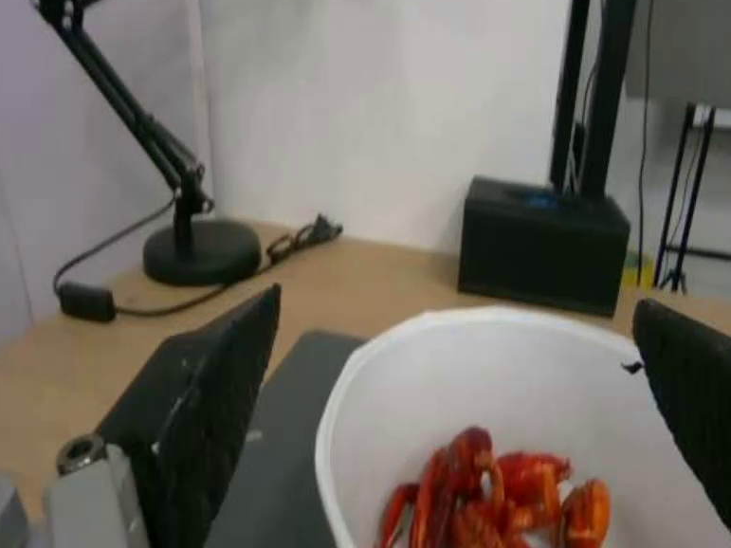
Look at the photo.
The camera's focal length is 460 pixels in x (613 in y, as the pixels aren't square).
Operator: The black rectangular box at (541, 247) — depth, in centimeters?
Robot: Around 57 cm.
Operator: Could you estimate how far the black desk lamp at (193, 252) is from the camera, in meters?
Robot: Around 0.58 m.
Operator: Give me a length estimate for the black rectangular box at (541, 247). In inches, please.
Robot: Around 8 in.
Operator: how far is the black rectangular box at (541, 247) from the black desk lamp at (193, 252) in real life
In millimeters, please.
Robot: Around 437 mm.
